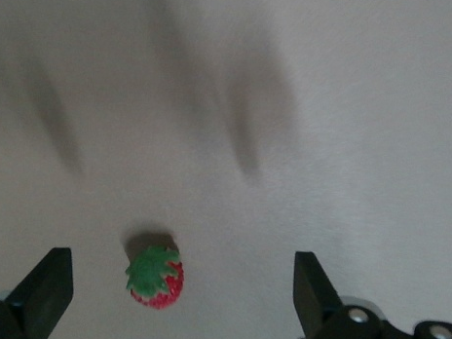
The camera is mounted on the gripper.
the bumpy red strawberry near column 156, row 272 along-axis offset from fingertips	27 mm.
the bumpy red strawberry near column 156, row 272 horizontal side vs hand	Left.
